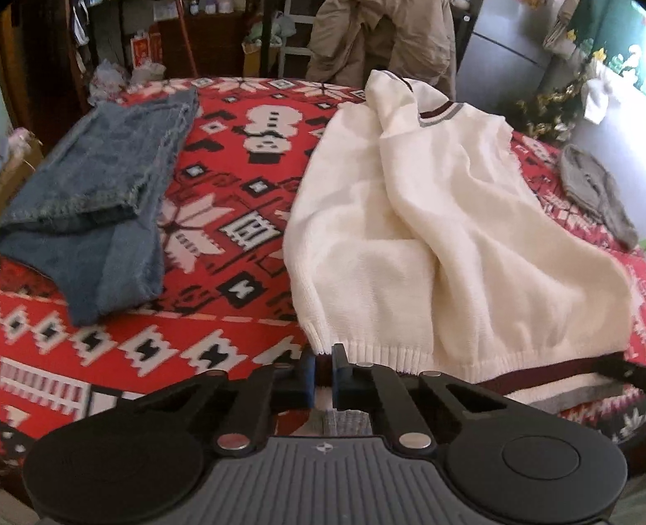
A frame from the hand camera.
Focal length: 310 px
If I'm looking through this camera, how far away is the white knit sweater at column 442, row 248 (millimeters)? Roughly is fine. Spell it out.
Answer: One hundred ninety-one millimetres
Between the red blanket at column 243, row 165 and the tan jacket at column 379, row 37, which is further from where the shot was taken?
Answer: The tan jacket
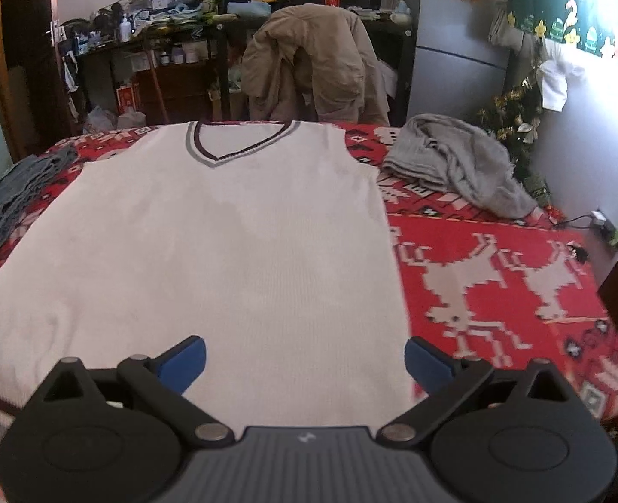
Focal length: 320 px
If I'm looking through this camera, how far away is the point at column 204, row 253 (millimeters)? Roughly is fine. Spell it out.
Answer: Two hundred seventy-six millimetres
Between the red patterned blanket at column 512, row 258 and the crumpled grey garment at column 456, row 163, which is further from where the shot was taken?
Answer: The crumpled grey garment
